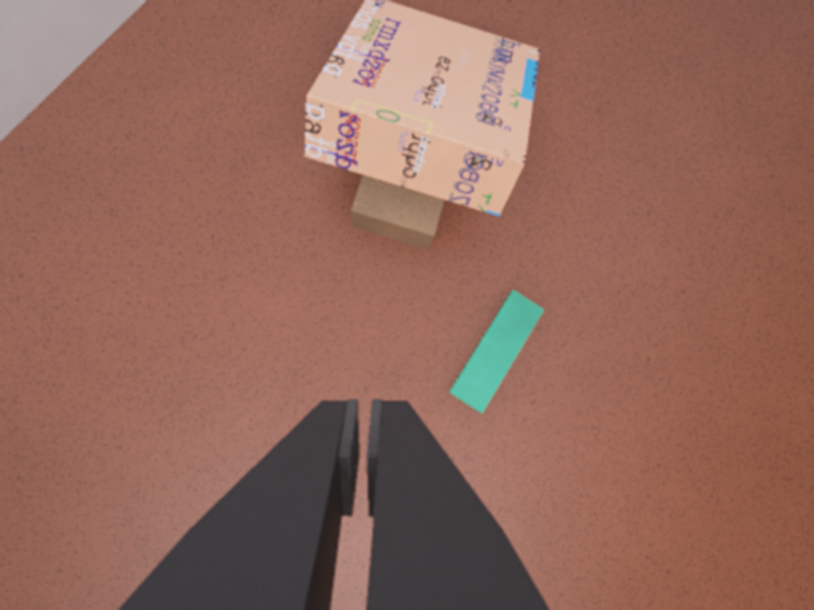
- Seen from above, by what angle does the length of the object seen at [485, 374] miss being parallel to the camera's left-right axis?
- 57 deg.
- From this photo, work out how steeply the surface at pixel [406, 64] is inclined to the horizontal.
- 25 deg.
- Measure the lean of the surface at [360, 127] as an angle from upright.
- 25 deg.
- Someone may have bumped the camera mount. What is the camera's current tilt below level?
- 80 deg.
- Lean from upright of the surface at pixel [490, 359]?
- 90 deg.
